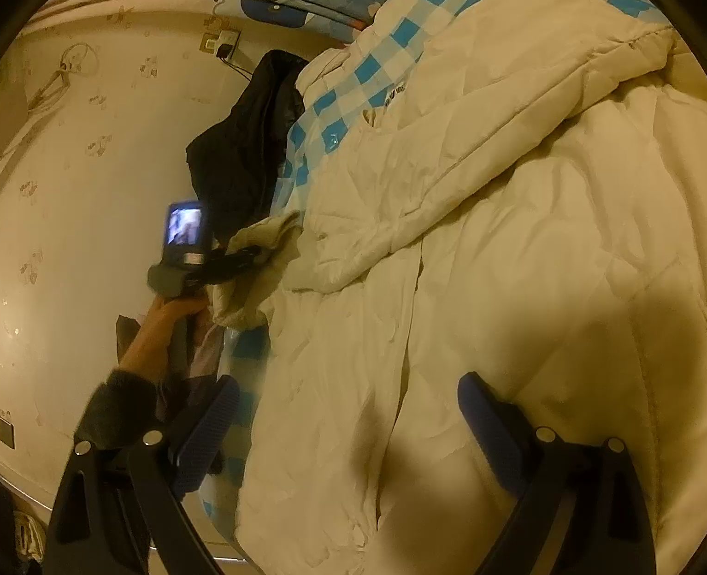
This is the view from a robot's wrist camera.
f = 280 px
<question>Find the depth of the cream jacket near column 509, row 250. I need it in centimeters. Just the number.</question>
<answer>10.6</answer>
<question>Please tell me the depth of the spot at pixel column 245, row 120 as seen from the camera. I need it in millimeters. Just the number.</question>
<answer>646</answer>
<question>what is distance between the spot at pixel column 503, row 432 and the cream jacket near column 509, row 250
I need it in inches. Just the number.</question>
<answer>2.8</answer>
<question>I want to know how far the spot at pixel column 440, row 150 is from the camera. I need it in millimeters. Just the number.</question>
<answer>142</answer>
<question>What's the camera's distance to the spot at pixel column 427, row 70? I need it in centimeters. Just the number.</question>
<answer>15.3</answer>
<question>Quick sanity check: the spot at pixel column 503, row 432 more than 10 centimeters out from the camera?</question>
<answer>no</answer>
